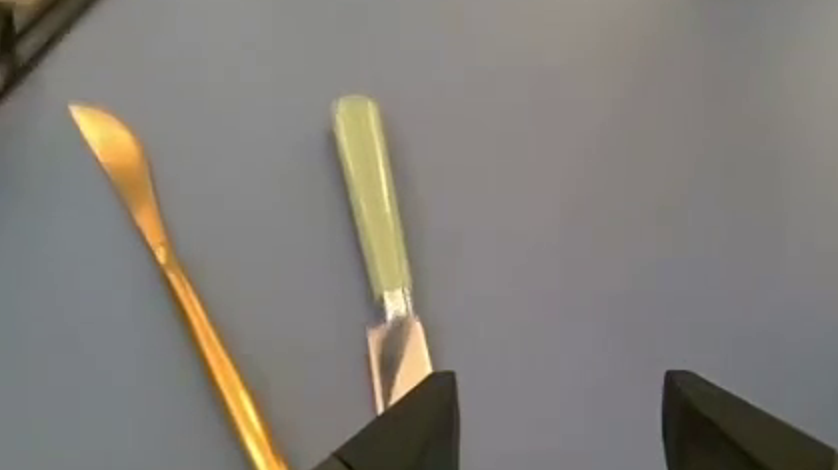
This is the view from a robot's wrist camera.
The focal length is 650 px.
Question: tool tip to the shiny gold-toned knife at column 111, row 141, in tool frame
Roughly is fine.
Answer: It needs 0.16 m left, 0.02 m up and 0.15 m forward.

